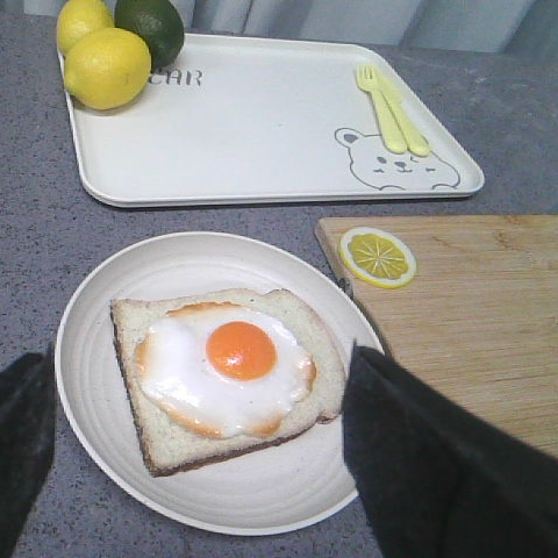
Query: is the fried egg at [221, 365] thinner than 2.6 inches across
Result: no
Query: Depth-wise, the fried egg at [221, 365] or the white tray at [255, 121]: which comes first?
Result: the fried egg
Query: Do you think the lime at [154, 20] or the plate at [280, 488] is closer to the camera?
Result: the plate
